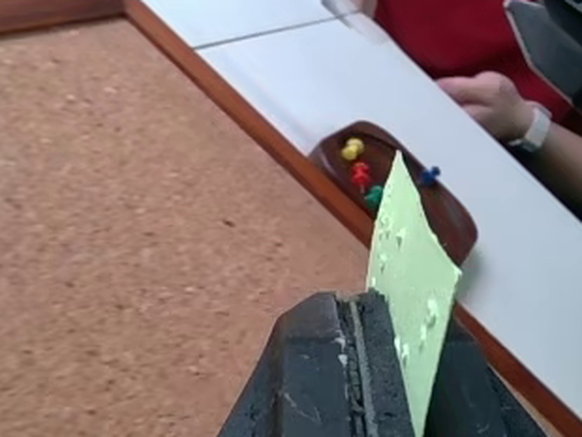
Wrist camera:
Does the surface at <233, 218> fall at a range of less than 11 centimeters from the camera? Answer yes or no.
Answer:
No.
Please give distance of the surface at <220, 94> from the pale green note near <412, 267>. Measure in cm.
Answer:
Approximately 25.1 centimeters.
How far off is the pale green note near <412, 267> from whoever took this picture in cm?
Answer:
Approximately 8.3 centimeters.
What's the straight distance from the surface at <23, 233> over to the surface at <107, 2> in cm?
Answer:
Approximately 15.3 centimeters.
